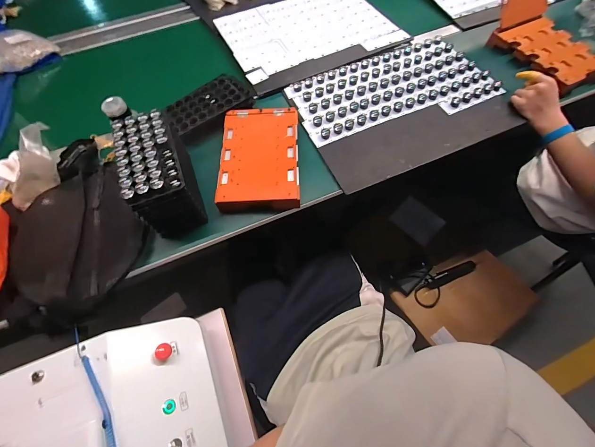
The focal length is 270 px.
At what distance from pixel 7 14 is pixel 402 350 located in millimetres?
1561

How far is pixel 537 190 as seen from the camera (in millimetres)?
751

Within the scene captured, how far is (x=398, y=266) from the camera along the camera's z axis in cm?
101.0

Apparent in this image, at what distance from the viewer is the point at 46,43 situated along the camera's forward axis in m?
0.812

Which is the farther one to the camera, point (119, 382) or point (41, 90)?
point (41, 90)

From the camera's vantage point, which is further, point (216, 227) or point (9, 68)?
point (9, 68)

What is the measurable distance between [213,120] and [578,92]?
899 mm

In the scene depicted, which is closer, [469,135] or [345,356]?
[345,356]

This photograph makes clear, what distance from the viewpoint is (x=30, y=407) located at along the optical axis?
1.417 feet

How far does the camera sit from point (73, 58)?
838 mm

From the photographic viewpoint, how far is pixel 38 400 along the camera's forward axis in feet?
1.440

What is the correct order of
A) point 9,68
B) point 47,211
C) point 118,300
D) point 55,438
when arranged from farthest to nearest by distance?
point 118,300 → point 9,68 → point 47,211 → point 55,438

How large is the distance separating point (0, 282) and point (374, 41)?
0.999 metres

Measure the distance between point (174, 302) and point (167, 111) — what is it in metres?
0.868

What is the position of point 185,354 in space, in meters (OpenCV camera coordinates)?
(-0.224, 0.261, 0.539)

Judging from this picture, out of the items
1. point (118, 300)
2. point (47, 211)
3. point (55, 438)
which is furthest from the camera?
point (118, 300)

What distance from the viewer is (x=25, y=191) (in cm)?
53.8

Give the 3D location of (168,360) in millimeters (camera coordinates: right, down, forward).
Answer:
(-245, 260, 513)

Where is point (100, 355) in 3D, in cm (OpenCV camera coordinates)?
(-34.0, 22.8, 46.6)

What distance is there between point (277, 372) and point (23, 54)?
111.2 cm

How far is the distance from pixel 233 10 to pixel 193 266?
993mm

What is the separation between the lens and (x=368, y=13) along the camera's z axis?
2.693ft

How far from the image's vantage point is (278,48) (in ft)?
2.522
